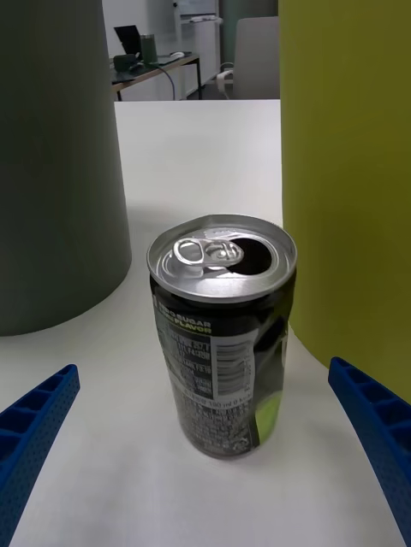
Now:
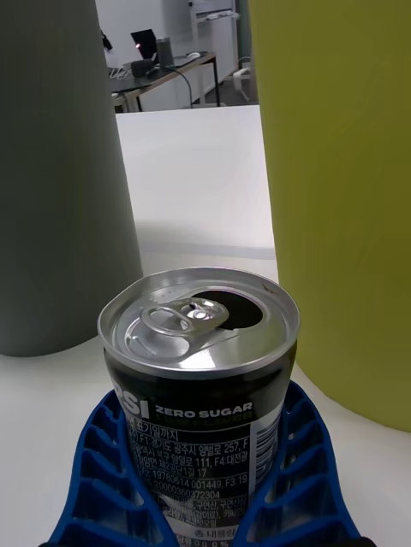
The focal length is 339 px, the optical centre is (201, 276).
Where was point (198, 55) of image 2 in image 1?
[182, 54]
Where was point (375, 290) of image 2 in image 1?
out of view
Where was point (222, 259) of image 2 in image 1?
hidden
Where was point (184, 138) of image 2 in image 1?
[172, 127]
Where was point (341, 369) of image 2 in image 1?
[358, 341]
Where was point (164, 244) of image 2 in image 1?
[156, 225]
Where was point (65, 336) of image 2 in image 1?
[50, 312]
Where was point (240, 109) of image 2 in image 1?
[228, 103]
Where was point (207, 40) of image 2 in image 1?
[191, 42]
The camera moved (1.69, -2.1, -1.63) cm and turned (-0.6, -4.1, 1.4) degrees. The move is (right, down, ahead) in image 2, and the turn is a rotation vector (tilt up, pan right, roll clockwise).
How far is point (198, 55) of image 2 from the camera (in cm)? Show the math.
Match in image 1: (182, 54)
Lens distortion: too large to triangulate
Estimated depth ≈ 236.1 cm
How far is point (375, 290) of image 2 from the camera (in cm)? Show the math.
Match in image 1: out of view, so can't triangulate
Estimated depth ≈ 13.0 cm
